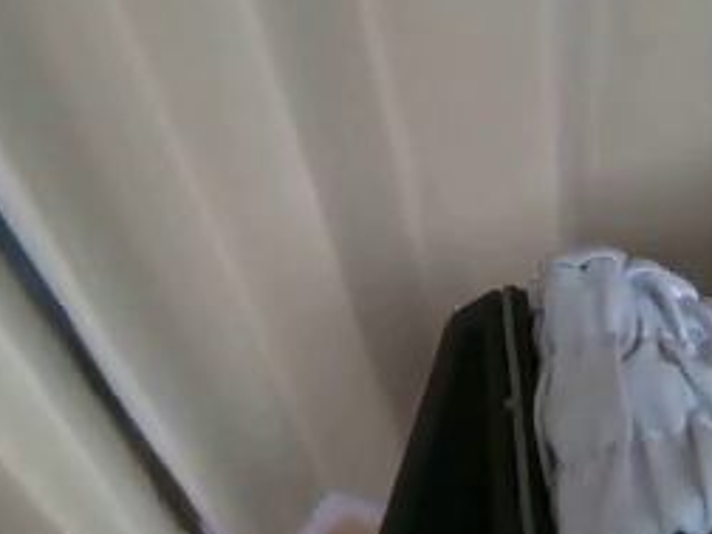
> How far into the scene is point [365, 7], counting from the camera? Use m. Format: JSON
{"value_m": 0.714}
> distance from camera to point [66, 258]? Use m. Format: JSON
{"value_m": 0.701}
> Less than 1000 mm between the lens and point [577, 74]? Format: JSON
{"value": true}
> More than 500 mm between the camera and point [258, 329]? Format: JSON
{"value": true}
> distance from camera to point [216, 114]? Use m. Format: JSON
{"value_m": 0.709}
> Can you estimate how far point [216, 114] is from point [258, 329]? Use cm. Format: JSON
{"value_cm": 23.8}
